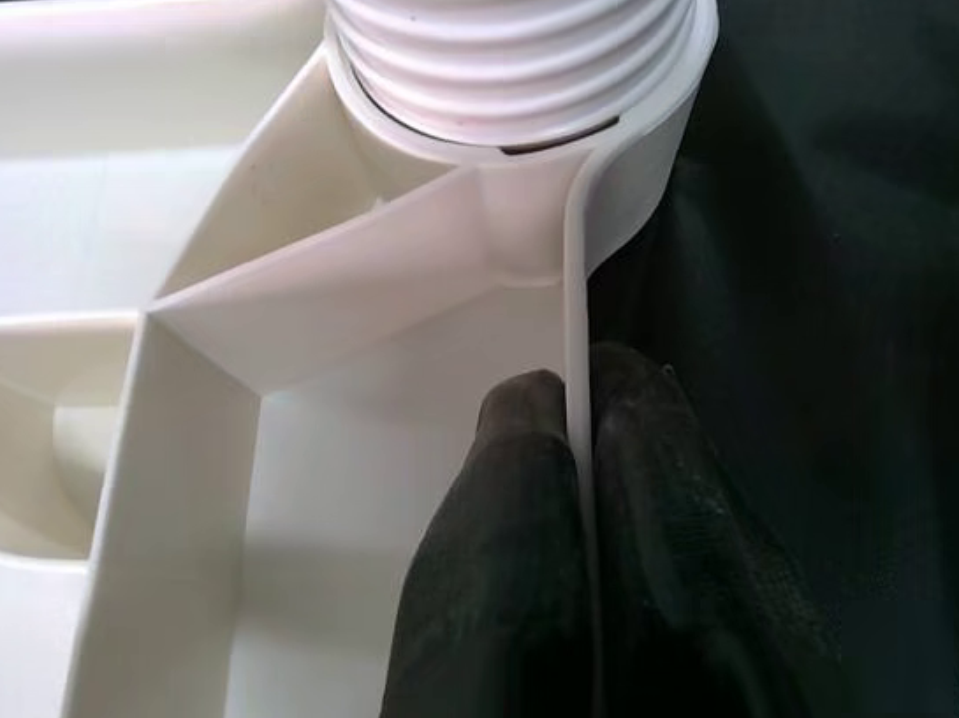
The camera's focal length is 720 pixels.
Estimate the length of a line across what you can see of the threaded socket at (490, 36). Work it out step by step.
True span ~ 4.7 cm
Edges: (338, 36), (669, 36)
Span in pixels = 669 - 338 = 331 px
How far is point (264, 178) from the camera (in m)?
0.139
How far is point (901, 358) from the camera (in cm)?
14.7
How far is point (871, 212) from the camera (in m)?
0.160
